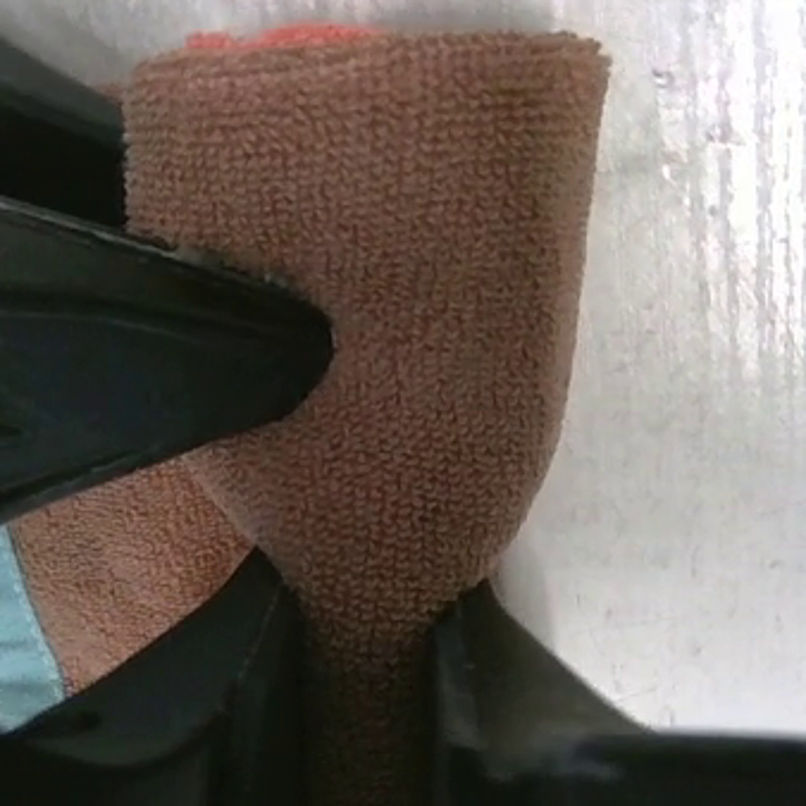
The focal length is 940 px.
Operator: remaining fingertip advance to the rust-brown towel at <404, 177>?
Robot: 8 mm.
